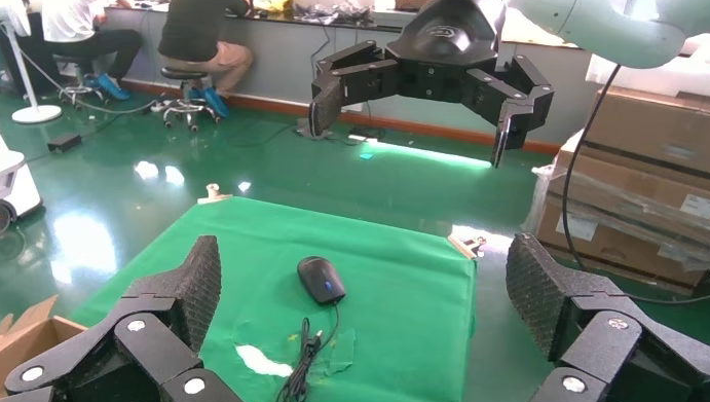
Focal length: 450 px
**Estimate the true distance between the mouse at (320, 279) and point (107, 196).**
2.17 metres

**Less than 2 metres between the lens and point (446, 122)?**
no

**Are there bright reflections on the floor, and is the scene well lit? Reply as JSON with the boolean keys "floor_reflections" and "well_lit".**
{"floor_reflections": true, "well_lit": true}

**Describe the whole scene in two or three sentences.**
A black wired computer mouse lies on a green cloth-like surface, with black gripper jaws at the lower left and right edges and another robot gripper at the top. Behind it is a room with a shiny green floor, where two people sit on stools at a bench along the wall. Cardboard boxes are stacked on the right.

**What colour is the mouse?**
The mouse is black.

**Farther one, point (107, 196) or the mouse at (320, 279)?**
point (107, 196)

